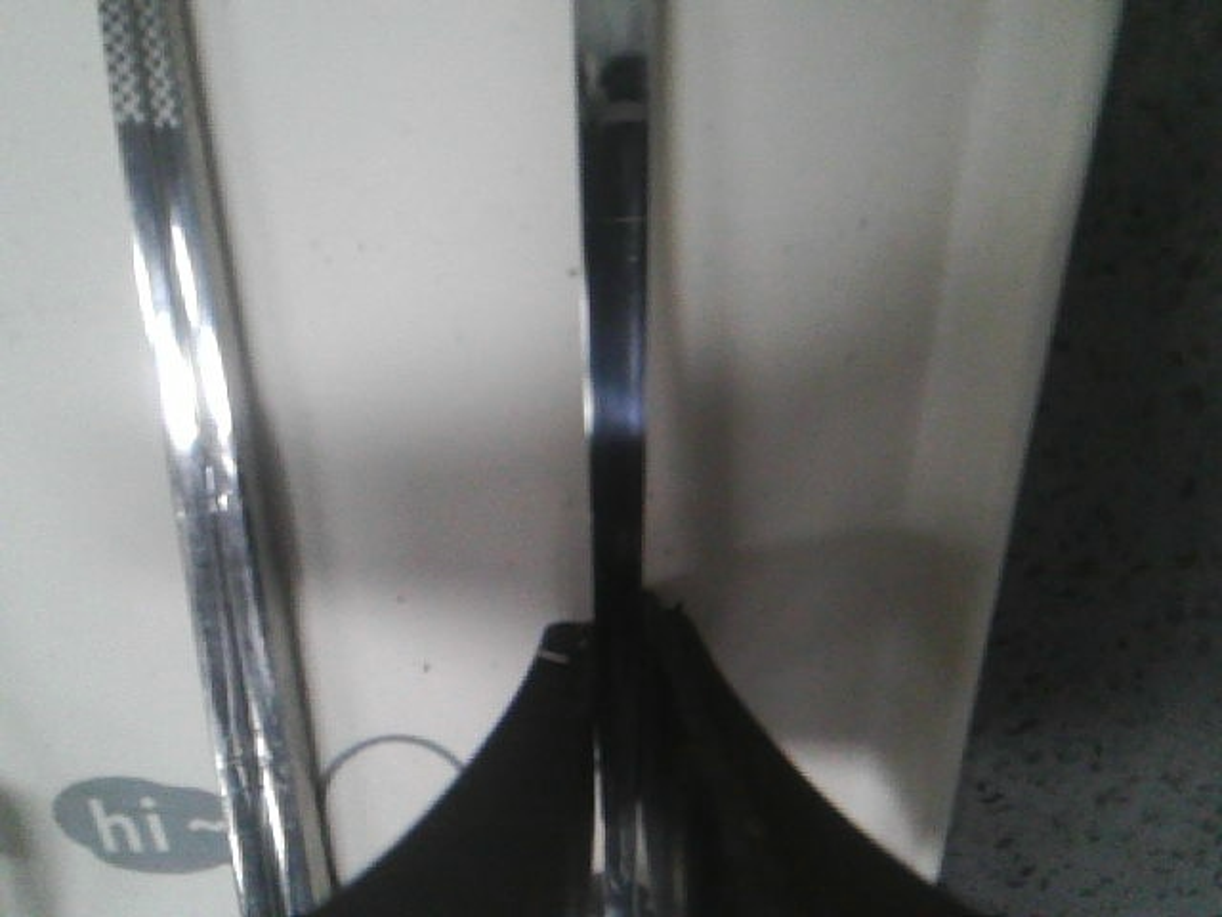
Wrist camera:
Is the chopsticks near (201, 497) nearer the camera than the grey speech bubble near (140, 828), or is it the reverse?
the chopsticks
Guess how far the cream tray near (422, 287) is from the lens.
~11.4 centimetres
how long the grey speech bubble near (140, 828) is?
~2.8 centimetres
